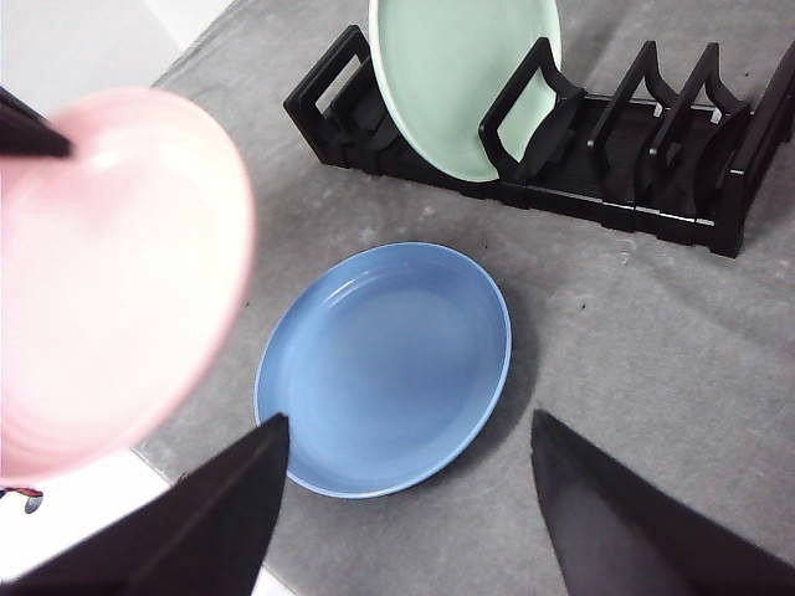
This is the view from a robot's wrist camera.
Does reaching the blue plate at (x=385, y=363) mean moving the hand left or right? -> left
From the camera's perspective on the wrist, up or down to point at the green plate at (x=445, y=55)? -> up
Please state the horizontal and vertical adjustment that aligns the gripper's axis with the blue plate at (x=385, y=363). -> left: 1.7 cm / down: 12.4 cm
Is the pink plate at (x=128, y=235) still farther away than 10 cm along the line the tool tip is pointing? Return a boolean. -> true
